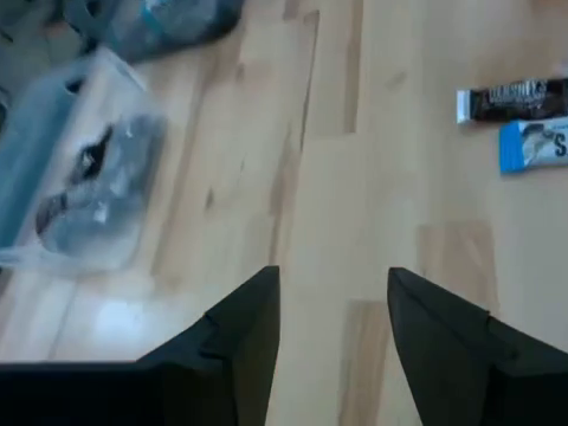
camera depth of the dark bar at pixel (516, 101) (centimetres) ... 23.2
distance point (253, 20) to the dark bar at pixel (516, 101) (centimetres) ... 29.1
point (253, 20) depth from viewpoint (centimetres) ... 41.7
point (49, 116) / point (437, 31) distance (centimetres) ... 47.2
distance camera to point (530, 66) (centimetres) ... 24.5
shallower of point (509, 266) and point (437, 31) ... point (509, 266)
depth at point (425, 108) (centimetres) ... 27.0
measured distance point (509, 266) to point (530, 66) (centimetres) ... 13.9
